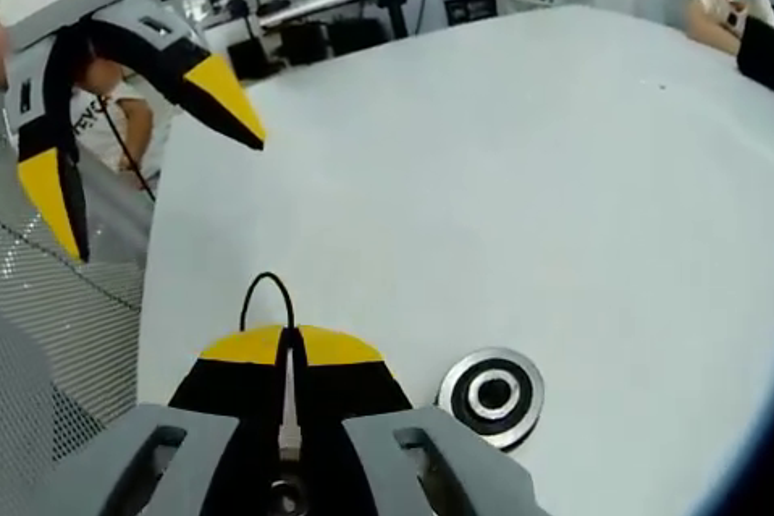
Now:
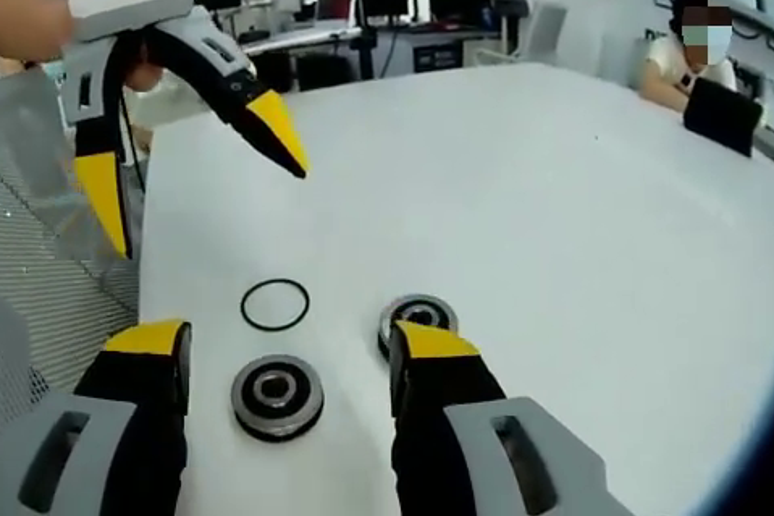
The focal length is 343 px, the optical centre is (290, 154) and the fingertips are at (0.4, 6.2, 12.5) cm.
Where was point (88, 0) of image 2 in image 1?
[14, 6]
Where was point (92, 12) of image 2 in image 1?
[21, 17]
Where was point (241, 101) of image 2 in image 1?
[180, 73]
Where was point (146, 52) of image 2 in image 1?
[92, 46]
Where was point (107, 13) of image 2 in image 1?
[36, 15]
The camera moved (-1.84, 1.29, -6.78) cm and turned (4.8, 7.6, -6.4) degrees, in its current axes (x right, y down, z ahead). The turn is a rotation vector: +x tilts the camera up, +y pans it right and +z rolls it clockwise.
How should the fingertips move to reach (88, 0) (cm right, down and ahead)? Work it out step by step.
Match in image 1: (14, 6)
Lens distortion: too large to triangulate
Depth ≈ 15.0 cm
Right of the camera ≈ -11.1 cm
Down from the camera ≈ -8.5 cm
Offset = (right, down, depth) - fingertips = (-11.1, -8.5, 15.0) - (0.4, 6.2, 12.5) = (-11.5, -14.7, 2.5) cm
Is that point where the fingertips would close? no
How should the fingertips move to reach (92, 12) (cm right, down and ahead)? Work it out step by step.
Match in image 1: (21, 17)
Lens distortion: too large to triangulate
Depth ≈ 15.6 cm
Right of the camera ≈ -11.0 cm
Down from the camera ≈ -8.0 cm
Offset = (right, down, depth) - fingertips = (-11.0, -8.0, 15.6) - (0.4, 6.2, 12.5) = (-11.4, -14.2, 3.1) cm
Is that point where the fingertips would close? no
